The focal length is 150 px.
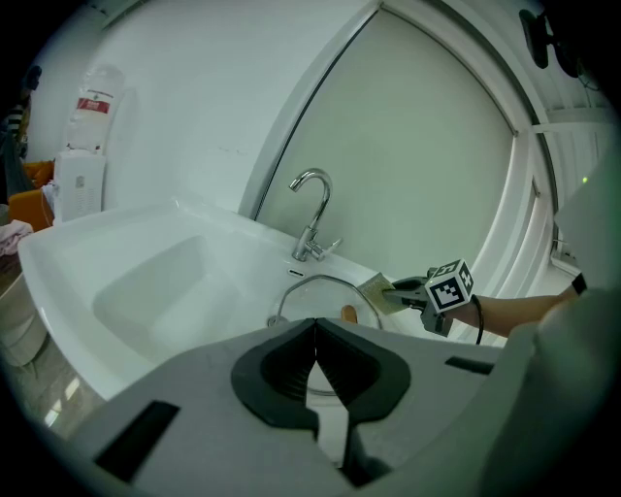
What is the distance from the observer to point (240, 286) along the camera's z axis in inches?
15.67

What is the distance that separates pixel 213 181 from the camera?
16.53 inches

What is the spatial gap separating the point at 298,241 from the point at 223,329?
0.339 metres

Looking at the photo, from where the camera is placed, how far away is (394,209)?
635 mm

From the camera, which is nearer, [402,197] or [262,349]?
[262,349]

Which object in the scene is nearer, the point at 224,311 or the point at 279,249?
the point at 224,311

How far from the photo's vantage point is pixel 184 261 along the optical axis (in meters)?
0.289

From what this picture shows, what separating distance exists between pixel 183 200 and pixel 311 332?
0.599 metres

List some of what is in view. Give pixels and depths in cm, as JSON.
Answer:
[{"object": "lid", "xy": [316, 297], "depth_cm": 44.4}]

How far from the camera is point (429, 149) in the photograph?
552 millimetres

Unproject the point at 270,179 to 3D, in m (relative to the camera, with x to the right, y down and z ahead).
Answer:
(-0.171, -0.285, 0.562)

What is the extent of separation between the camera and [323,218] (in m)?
0.631

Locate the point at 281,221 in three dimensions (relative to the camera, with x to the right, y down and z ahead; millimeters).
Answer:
(-128, -112, 621)

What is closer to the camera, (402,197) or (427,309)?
(427,309)

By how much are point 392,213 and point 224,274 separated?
731mm

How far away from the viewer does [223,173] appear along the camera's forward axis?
1.363 ft

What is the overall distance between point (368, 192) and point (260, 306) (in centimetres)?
61.4

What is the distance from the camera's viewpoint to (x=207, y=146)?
1.247 feet
